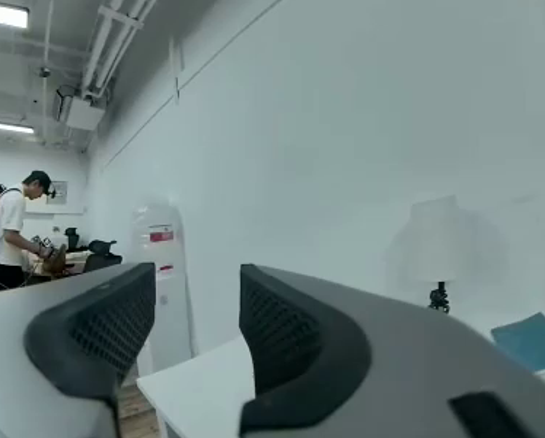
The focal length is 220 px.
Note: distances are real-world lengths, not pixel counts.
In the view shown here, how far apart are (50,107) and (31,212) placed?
274.8cm

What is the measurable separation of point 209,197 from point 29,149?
18.942 feet

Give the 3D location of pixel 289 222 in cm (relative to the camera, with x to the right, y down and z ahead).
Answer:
(6.7, 1.5, 93.1)

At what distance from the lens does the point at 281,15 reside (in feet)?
2.71

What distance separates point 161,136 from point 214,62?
83.0 centimetres

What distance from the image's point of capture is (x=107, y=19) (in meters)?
0.96

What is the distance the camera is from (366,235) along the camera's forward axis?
2.485ft

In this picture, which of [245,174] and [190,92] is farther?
[190,92]

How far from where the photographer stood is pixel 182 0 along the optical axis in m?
1.30

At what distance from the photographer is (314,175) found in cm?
85.2

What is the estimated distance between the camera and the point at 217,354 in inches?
25.97

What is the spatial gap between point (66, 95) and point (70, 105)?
8.48 inches

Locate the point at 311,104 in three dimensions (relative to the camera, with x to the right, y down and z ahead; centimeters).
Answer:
(17.3, -43.9, 82.4)

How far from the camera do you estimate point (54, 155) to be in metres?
3.61

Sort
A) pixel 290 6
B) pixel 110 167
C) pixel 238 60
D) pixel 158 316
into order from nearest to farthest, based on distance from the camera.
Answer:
1. pixel 290 6
2. pixel 238 60
3. pixel 158 316
4. pixel 110 167

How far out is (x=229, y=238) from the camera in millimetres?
1154

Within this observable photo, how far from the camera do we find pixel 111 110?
274.3cm

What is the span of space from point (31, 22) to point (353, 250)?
3.81 m

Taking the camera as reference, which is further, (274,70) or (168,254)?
(168,254)

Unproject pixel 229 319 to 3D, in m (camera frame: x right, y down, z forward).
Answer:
(-0.205, 0.540, 1.184)

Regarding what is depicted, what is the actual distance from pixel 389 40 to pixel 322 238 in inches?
28.92

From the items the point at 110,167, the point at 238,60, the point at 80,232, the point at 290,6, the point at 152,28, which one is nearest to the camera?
the point at 290,6

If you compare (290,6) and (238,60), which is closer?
(290,6)
